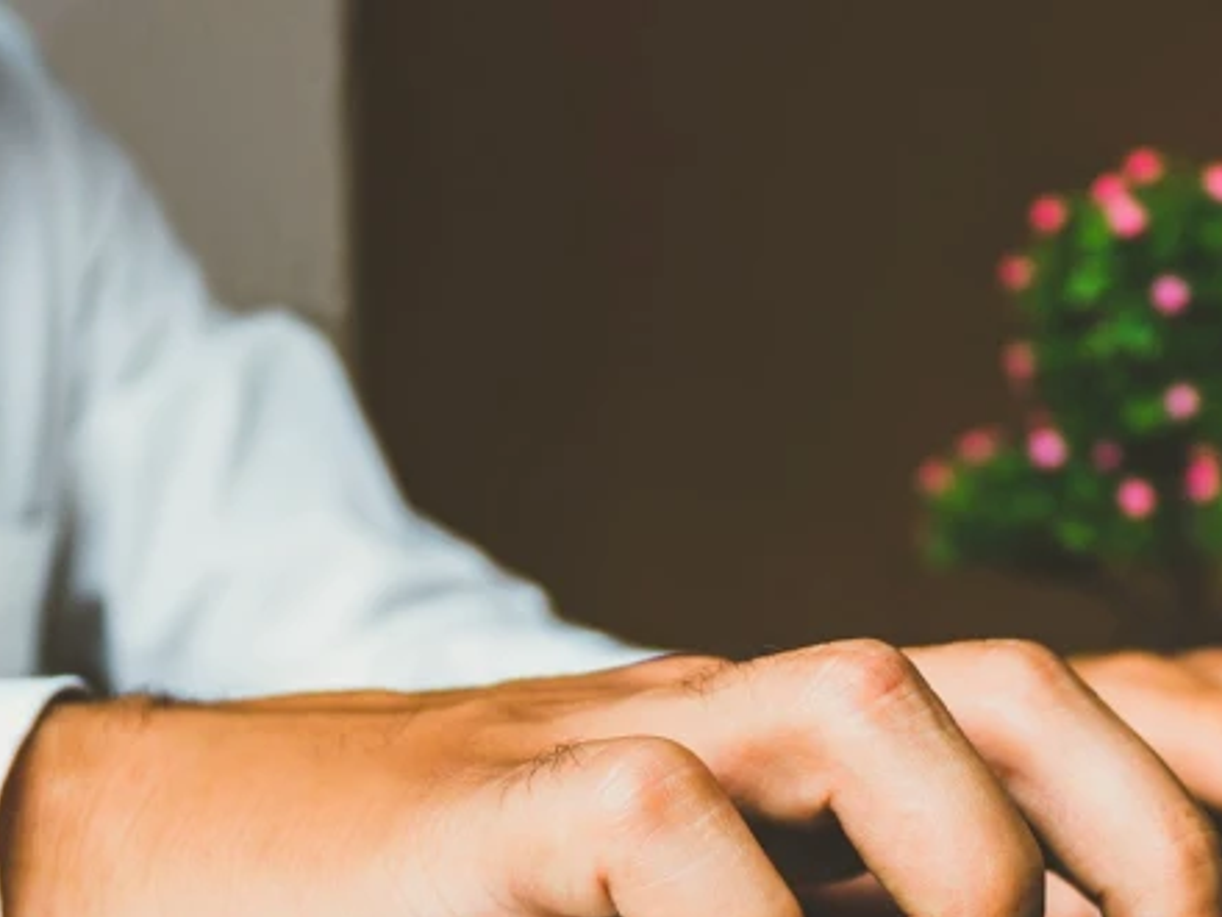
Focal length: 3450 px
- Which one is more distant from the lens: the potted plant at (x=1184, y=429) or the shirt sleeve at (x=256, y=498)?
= potted plant
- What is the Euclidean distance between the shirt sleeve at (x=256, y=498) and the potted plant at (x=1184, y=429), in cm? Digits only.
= 34.3
